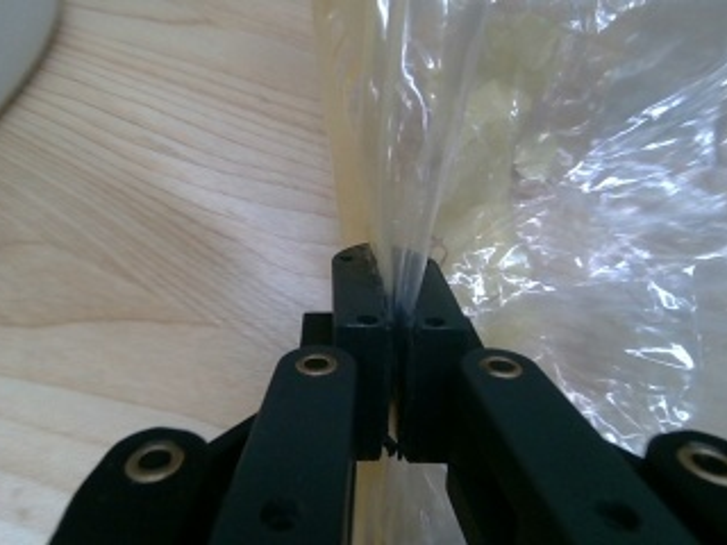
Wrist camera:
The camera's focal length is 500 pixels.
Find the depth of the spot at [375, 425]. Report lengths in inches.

3.2 inches.

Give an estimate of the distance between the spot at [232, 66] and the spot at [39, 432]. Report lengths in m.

0.122 meters.

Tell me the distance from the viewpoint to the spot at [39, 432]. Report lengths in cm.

10.9 centimeters.

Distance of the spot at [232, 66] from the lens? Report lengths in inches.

6.4 inches.

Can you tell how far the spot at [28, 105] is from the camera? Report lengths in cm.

14.8 centimeters.

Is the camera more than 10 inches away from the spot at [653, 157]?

Nope.

